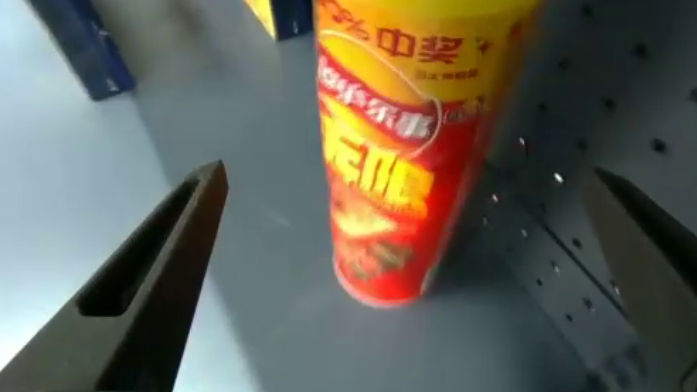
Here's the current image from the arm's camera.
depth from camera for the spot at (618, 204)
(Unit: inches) 3.9 in
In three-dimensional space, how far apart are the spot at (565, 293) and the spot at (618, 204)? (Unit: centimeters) 15.6 cm
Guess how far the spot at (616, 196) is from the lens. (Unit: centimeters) 10.2 cm
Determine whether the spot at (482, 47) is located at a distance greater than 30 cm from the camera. No
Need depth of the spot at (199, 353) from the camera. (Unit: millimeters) 259 mm
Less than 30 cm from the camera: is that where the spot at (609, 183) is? Yes
